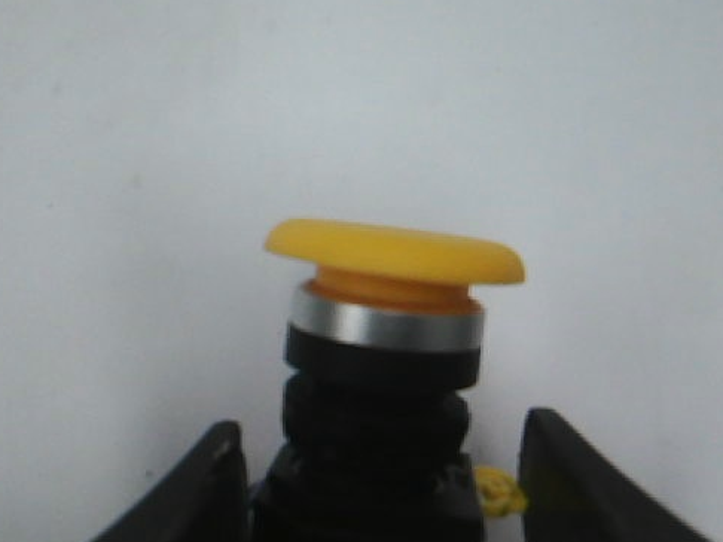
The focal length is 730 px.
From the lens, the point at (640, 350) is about 17 centimeters away.
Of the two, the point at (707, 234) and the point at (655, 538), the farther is the point at (707, 234).
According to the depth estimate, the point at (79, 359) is 16 centimeters from the camera.
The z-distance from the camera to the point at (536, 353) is 17 centimeters.
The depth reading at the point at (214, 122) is 16 centimeters.
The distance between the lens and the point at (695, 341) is 17 centimeters.
